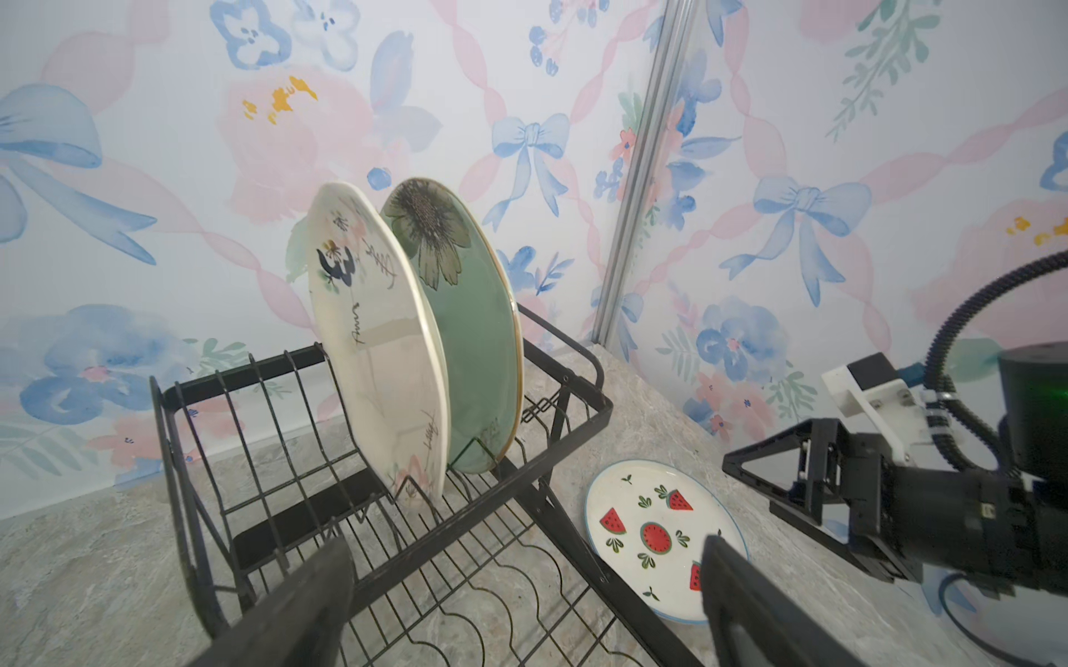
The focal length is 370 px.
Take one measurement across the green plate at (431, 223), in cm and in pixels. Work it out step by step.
True size ~ 17.0 cm
Edge pixels: (426, 179), (502, 457)
Size in the image = sqrt((502 - 426)**2 + (457 - 179)**2) = 288 px
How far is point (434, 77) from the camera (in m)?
0.47
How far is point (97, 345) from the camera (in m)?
0.41
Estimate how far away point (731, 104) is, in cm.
57.6
